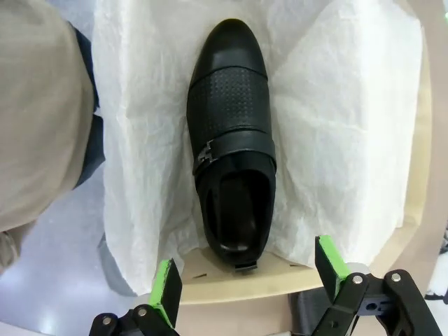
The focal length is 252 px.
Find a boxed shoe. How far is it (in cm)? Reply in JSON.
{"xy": [231, 140], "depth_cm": 22.0}
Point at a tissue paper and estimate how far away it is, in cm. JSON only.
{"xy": [336, 126], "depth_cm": 22.1}
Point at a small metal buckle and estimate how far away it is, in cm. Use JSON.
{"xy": [204, 153], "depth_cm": 22.8}
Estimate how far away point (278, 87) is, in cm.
26.4
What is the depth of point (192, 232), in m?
0.306
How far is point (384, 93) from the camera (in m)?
0.223
